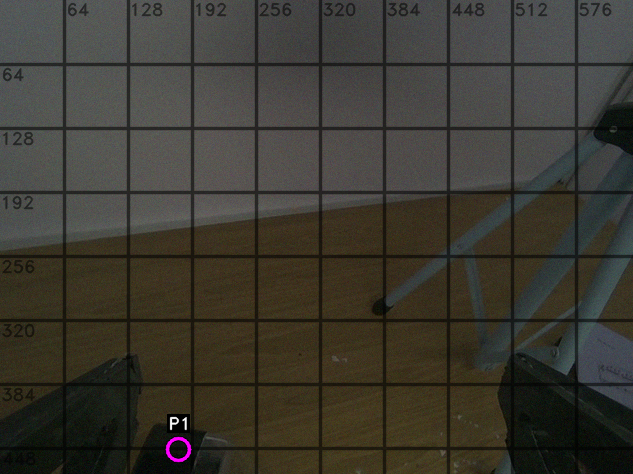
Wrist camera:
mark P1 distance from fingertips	10.1 centimetres
